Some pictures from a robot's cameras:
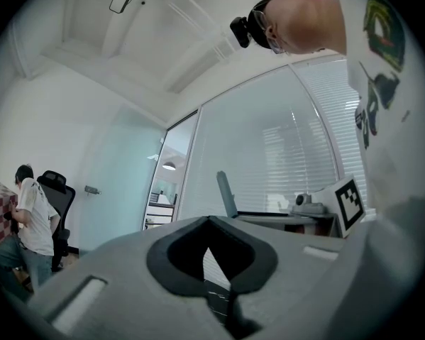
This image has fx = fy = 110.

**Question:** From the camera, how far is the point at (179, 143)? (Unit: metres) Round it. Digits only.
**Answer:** 2.1

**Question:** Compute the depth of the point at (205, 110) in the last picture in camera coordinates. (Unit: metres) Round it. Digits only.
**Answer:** 1.2

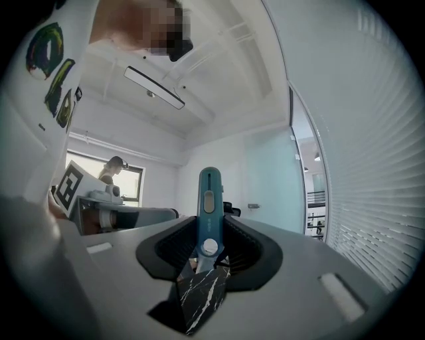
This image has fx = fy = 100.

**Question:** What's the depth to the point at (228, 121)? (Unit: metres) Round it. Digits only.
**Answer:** 2.3

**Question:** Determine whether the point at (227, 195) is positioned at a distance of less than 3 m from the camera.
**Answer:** Yes

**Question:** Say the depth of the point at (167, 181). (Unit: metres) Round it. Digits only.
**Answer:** 2.9

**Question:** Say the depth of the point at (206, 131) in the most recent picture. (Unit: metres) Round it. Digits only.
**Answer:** 2.7

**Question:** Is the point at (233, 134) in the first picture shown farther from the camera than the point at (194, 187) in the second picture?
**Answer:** No

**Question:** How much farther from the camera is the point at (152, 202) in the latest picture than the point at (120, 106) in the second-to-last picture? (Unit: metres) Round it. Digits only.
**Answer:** 1.3

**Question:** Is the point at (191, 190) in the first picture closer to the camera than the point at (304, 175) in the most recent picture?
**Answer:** Yes

